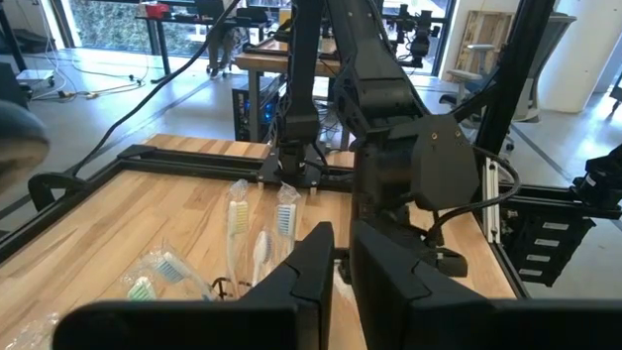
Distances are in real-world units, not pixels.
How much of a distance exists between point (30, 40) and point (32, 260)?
493.3cm

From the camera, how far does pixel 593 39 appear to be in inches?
133.41

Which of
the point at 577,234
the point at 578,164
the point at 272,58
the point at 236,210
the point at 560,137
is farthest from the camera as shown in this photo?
the point at 560,137

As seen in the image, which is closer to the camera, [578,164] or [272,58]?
[272,58]

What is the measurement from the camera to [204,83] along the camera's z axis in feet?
13.72

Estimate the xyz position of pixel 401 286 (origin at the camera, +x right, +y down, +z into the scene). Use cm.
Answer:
(1.8, 2.2, 6.3)

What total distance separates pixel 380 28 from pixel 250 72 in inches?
62.67

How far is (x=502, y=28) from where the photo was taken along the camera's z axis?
388.0cm

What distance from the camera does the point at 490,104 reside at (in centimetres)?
53.4

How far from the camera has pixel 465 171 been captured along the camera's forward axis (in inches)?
10.11

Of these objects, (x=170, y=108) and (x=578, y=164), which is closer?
(x=578, y=164)

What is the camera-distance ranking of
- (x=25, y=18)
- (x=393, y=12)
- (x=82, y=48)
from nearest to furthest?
(x=393, y=12)
(x=25, y=18)
(x=82, y=48)

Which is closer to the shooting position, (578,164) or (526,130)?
(578,164)

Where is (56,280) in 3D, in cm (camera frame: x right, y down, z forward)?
(-34.2, 14.1, 42.9)

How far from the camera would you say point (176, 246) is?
49.8 cm

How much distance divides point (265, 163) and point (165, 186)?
20.5cm

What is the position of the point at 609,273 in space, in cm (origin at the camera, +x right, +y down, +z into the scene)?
(155.6, 51.1, 163.7)

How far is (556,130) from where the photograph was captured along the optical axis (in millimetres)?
3392

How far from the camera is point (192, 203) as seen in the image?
59.5 centimetres

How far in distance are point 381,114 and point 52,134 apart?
333.3cm

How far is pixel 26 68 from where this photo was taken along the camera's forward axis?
366.0cm

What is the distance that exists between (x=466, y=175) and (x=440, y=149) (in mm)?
31

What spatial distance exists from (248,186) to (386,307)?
59.9cm
